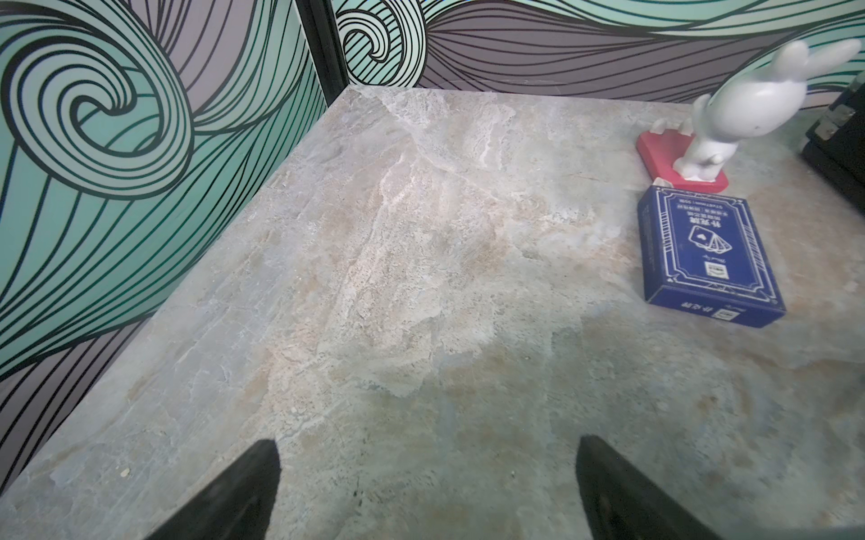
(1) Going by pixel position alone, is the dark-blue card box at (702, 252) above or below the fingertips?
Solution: Above.
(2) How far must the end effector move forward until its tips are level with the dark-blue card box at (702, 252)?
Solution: Approximately 4.2 in.
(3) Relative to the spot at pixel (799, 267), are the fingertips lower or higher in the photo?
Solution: Lower.
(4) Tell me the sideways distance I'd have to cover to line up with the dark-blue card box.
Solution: Right 6.6 in.
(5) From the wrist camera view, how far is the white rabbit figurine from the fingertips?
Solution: Approximately 10.5 in.
